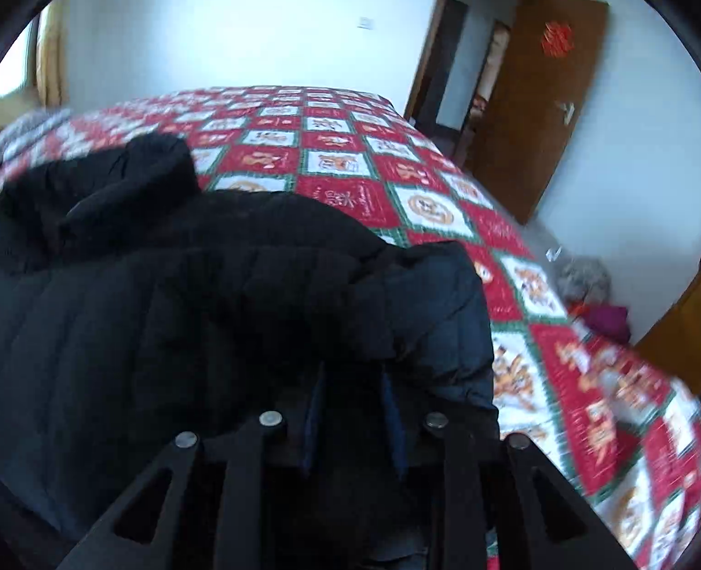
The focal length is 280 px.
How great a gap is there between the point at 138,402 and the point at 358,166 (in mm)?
308

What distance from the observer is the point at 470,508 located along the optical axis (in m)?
0.04

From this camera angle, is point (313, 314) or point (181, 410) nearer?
point (181, 410)

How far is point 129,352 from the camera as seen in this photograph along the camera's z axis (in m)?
0.08

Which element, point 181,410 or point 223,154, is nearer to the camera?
point 181,410

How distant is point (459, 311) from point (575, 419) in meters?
0.13

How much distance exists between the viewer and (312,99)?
606 mm

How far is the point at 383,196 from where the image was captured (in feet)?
0.86

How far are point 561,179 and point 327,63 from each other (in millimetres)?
1728

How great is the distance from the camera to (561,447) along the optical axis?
10.7cm

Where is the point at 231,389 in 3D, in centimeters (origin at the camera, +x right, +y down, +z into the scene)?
(-4.5, 3.9, 9.3)

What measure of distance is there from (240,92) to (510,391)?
956mm

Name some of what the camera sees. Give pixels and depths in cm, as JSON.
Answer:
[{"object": "jacket", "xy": [182, 295], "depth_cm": 10.3}]

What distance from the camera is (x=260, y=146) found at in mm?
316

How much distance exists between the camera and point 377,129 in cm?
45.3

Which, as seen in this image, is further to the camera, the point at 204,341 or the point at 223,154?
the point at 223,154

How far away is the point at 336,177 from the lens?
0.902 ft

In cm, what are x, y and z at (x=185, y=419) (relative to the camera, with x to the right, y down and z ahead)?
(-5.8, 4.6, 7.8)
